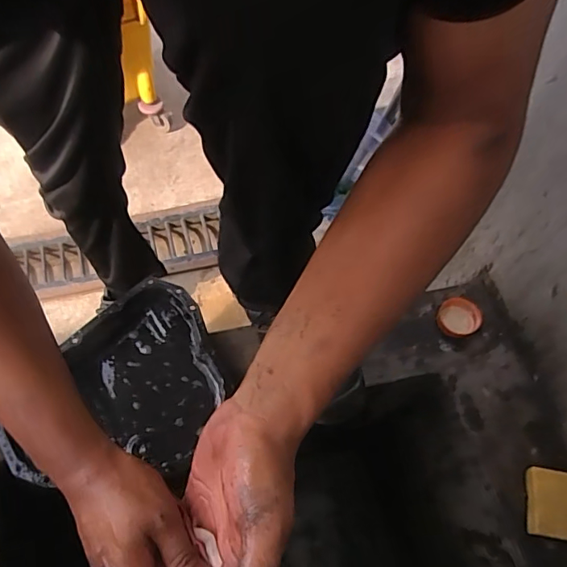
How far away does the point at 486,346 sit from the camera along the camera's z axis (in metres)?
0.706

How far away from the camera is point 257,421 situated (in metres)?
0.293

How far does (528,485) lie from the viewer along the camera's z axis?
0.588 meters

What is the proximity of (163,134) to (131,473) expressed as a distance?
1448mm

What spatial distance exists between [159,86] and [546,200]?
4.139ft

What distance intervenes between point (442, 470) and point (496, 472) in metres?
0.112

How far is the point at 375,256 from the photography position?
1.075 feet

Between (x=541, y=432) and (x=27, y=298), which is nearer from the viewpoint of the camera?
(x=27, y=298)

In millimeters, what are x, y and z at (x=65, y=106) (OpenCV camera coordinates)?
(-258, -202, 578)

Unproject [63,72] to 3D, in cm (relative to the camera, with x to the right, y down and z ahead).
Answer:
(-24.1, -22.3, 53.7)

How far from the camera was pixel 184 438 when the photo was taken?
0.584 m

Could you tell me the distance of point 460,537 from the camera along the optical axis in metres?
0.671

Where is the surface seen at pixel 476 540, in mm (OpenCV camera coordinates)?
(248, 338, 630)

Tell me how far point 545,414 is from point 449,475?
14.6cm

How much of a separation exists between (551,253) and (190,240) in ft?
3.325

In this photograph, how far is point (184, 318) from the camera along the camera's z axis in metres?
0.668

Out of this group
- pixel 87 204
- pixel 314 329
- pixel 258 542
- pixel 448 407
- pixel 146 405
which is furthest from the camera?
pixel 87 204

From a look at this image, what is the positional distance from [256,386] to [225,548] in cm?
10.8

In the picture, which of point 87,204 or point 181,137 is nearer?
point 87,204

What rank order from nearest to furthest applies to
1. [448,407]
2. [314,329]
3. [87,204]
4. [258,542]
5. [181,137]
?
1. [258,542]
2. [314,329]
3. [448,407]
4. [87,204]
5. [181,137]

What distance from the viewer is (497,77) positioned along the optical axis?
306mm

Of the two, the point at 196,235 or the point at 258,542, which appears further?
the point at 196,235

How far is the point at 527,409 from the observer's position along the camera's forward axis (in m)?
0.652
